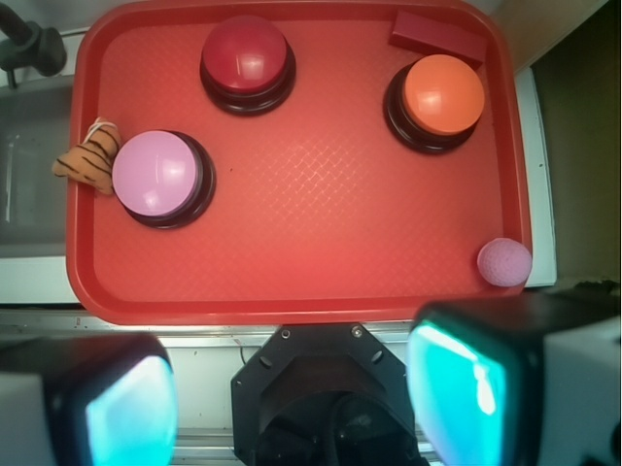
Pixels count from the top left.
Next, the distance between the striped orange plush toy seen at [90, 158] and the pink-capped button seen at [156, 175]. (in meters) Answer: 0.057
what's the real distance the pink ball seen at [504, 260] to pixel [483, 208]
(in meters) Answer: 0.053
How long would a straight line from the red block seen at [437, 36] to the orange-capped button seen at [442, 95] be? (in meters) Answer: 0.073
Which one is less deep in the scene, pixel [36, 105] or the pink-capped button seen at [156, 175]? Answer: pink-capped button seen at [156, 175]
Could you work out the distance between pixel [36, 105] and pixel [281, 197]? (in meters) Answer: 0.266
